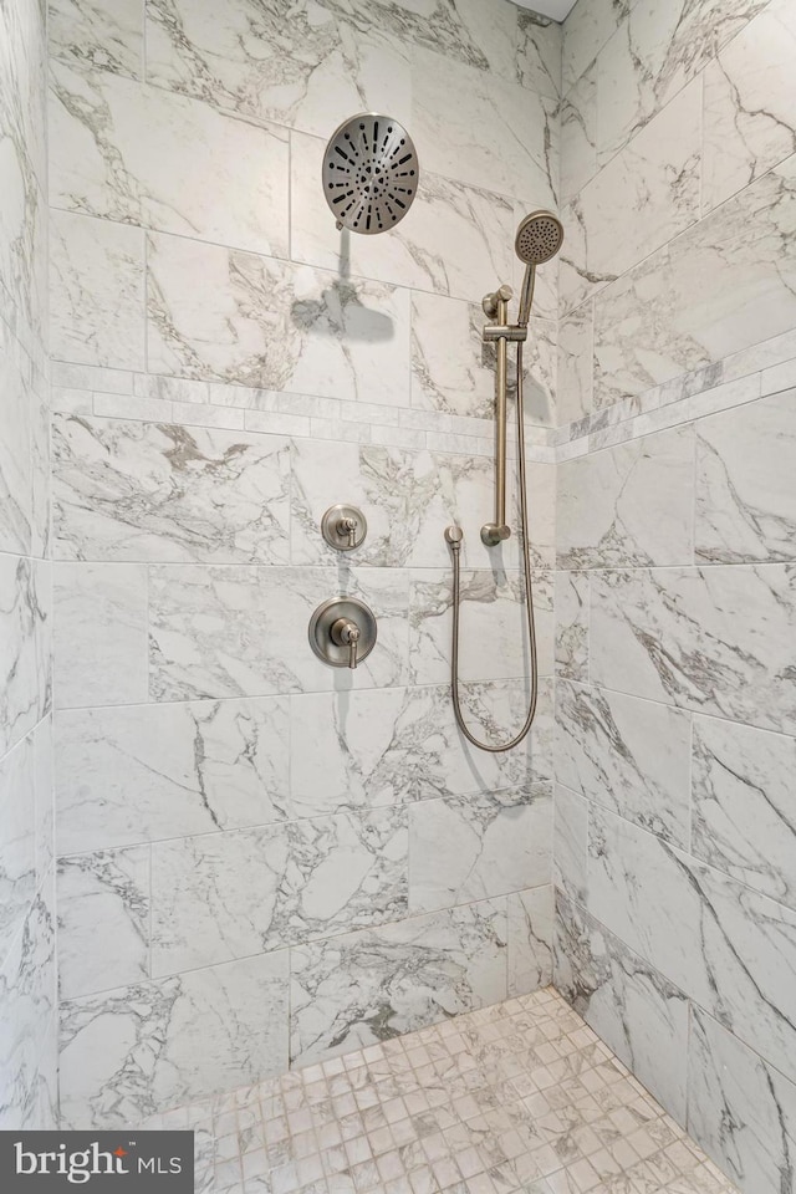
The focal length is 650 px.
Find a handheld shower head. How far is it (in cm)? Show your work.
Location: (535, 253)
Opposite edges: (520, 325), (545, 212)
Size in the image = √((545 - 520)² + (325 - 212)²) = 116 px
Real size ≈ 23.9 cm
Depth = focal length × real size / size in the image = 650 × 23.9 / 116 = 133.9 cm
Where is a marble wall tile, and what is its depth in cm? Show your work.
Location: (275, 325)
Opposite edges: (148, 295), (407, 357)
Size in the image = √((407 - 148)² + (357 - 295)²) = 266 px
Real size ≈ 55.5 cm
Depth = focal length × real size / size in the image = 650 × 55.5 / 266 = 135.6 cm
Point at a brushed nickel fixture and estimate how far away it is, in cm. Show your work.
Location: (494, 532)
Opposite edges: (483, 749), (527, 215)
Size in the image = √((527 - 483)² + (749 - 215)²) = 536 px
Real size ≈ 117.1 cm
Depth = focal length × real size / size in the image = 650 × 117.1 / 536 = 142.0 cm
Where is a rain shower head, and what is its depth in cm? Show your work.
Location: (370, 173)
Opposite edges: (366, 234), (373, 112)
Size in the image = √((373 - 366)² + (234 - 112)²) = 122 px
Real size ≈ 22.9 cm
Depth = focal length × real size / size in the image = 650 × 22.9 / 122 = 122.0 cm
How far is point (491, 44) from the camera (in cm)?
153.7
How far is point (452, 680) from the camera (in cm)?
150.8
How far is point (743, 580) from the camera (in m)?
1.143
